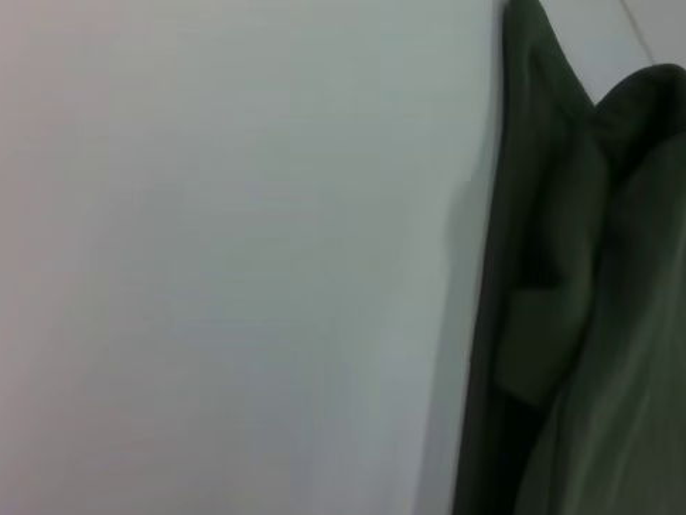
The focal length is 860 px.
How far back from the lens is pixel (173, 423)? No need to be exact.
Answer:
6 in
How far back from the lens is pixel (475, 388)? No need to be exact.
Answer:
9 in
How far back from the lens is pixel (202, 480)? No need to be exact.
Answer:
6 in
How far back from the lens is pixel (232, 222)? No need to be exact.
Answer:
7 in
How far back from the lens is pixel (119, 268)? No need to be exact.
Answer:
6 in
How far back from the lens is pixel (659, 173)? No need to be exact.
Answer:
11 in
